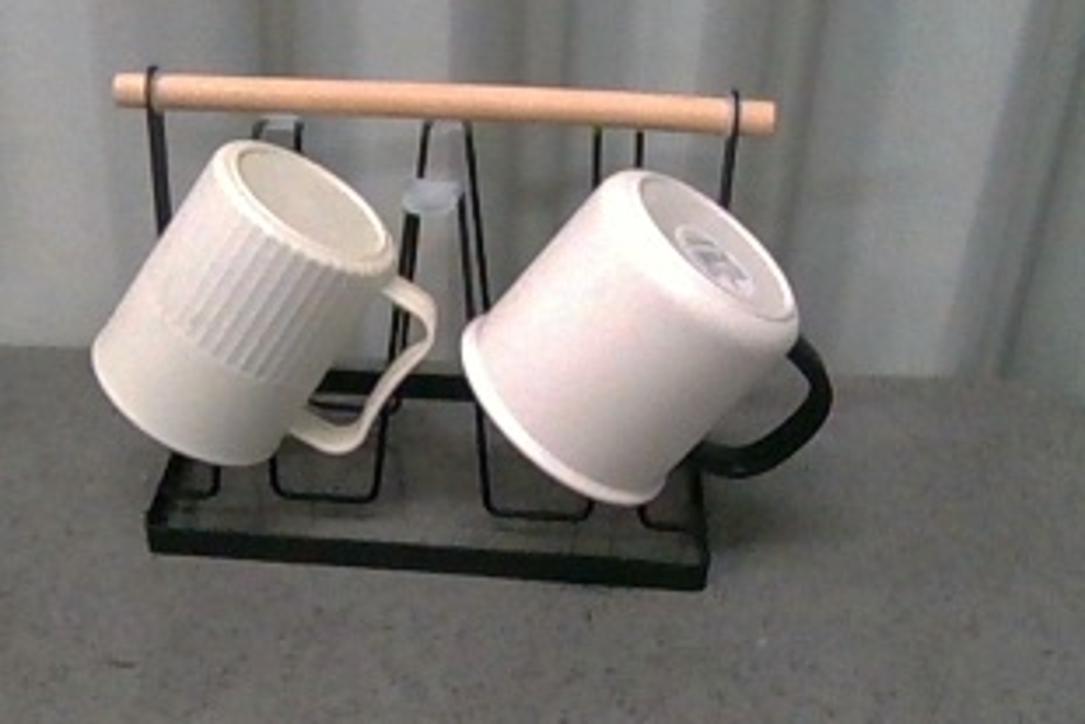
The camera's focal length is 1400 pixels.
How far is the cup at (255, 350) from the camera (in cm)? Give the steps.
Real size ~ 11.5 cm
Opposite edges: (188, 452), (359, 196)
Size in pixels = sqrt((359 - 188)**2 + (452 - 196)**2) = 308 px
Depth = focal length * real size / size in pixels = 1400 * 11.5 / 308 = 52.3 cm
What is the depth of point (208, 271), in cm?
48.7
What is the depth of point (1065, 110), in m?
0.654
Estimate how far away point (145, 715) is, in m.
0.489
